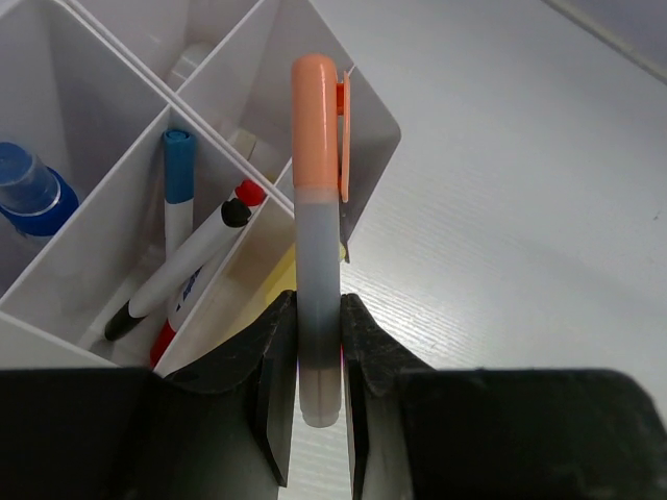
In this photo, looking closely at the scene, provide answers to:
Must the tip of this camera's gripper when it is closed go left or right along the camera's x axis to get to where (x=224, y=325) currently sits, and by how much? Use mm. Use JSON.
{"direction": "left", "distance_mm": 50}

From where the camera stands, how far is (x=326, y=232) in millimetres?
122

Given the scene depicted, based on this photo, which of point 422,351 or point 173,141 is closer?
point 173,141

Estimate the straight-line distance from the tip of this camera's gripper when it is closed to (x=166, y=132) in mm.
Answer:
90

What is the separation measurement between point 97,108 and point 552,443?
7.72 inches

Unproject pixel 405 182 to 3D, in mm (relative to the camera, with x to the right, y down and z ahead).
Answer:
(55, -58, 323)

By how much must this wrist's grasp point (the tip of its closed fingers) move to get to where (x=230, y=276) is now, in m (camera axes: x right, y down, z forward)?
(-0.044, -0.007, 0.042)

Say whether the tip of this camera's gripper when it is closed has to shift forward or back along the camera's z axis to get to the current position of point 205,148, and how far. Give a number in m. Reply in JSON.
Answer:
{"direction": "forward", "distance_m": 0.019}

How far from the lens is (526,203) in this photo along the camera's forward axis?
1.184 ft

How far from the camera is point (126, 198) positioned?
16.8cm

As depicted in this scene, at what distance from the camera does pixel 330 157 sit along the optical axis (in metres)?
0.120

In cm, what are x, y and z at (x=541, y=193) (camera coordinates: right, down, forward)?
(18.7, -5.7, 37.0)

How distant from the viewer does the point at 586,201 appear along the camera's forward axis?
0.388 m

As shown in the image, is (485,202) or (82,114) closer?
(82,114)

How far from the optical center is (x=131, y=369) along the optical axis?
0.035 m

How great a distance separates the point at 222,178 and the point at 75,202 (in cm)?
5.7

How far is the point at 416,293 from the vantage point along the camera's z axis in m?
0.301

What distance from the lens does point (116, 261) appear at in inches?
8.01

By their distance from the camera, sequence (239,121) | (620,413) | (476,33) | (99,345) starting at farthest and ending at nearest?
1. (476,33)
2. (239,121)
3. (99,345)
4. (620,413)

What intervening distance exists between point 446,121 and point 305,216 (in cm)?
27.6

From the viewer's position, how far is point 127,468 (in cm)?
3.0

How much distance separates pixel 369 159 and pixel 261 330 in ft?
0.597

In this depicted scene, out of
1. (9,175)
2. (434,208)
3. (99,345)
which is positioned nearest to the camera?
(9,175)

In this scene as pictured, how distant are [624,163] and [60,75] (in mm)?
489

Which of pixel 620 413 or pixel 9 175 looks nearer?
pixel 620 413

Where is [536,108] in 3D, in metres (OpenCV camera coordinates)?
(0.196, -0.145, 0.398)

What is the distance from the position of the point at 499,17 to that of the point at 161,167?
1.305 feet
